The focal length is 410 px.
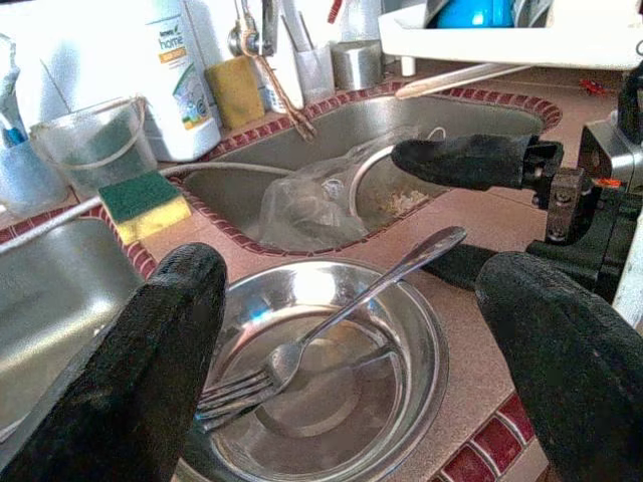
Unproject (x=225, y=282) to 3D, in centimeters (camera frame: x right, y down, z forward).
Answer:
(-2.4, 1.1, 10.0)

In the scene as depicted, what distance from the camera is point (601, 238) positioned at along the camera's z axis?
6.64 inches

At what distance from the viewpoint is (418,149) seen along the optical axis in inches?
7.83

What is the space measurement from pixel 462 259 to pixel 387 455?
12.0cm

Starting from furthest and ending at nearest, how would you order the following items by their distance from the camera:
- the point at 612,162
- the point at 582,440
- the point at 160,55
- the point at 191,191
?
the point at 191,191
the point at 160,55
the point at 612,162
the point at 582,440

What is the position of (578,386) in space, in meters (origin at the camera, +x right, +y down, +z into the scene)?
(0.043, 0.025, 0.067)

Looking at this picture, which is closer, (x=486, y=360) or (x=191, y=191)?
(x=486, y=360)

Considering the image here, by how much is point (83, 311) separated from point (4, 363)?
0.096 meters

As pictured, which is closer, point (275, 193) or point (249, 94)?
point (275, 193)

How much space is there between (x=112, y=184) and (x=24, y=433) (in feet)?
1.456

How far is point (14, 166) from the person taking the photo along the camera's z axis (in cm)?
43.8

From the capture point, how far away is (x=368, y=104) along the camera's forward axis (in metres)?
0.657

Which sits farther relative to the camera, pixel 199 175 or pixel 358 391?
pixel 199 175

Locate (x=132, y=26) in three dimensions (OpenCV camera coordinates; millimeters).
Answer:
(-205, -226, 429)

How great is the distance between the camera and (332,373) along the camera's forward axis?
0.709 ft

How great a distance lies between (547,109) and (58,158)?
1.816ft

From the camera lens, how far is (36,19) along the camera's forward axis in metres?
0.453

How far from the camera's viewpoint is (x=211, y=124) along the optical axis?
1.754 ft

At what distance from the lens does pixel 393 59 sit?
696 millimetres

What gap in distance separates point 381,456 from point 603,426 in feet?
0.406

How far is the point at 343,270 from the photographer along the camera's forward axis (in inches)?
9.60

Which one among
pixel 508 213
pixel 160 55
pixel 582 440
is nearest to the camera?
pixel 582 440

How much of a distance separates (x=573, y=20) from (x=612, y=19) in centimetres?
3.6
